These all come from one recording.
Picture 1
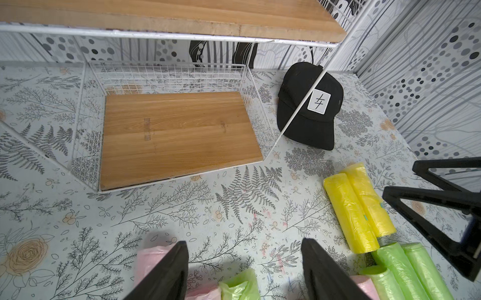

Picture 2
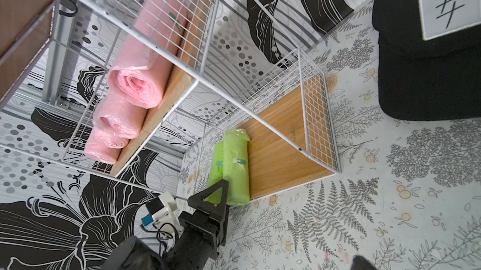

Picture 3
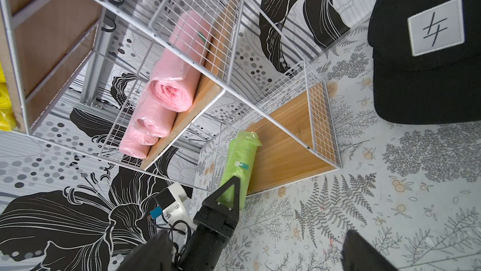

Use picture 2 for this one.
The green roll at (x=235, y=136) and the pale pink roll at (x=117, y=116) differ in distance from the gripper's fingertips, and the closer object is the pale pink roll.
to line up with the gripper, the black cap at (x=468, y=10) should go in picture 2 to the left.
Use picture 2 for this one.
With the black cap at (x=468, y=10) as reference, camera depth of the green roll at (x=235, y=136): farther.
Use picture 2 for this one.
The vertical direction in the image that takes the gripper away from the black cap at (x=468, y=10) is down.
